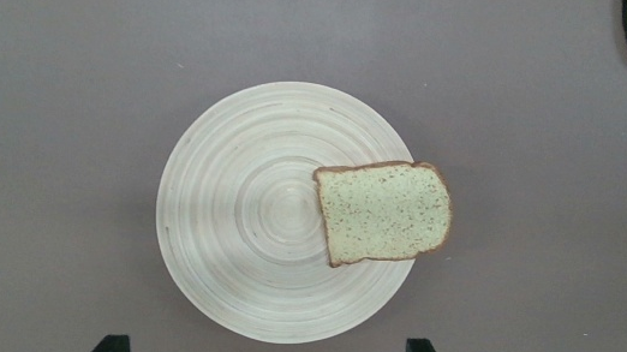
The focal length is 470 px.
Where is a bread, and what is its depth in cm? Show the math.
Pixel: (387, 210)
Opposite edges: (323, 217), (450, 205)
Span in pixels = √((450 - 323)² + (217 - 205)²) = 128 px
Real span ≈ 13.8 cm
Depth = focal length × real span / span in pixels = 470 × 13.8 / 128 = 50.7 cm
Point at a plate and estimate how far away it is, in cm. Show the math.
Pixel: (240, 234)
Opposite edges: (281, 82), (287, 342)
Span in pixels = √((287 - 281)² + (342 - 82)²) = 260 px
Real span ≈ 29.9 cm
Depth = focal length × real span / span in pixels = 470 × 29.9 / 260 = 54.0 cm
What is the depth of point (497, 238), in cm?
56.8
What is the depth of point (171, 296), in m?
0.572
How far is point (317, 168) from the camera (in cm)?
53.2
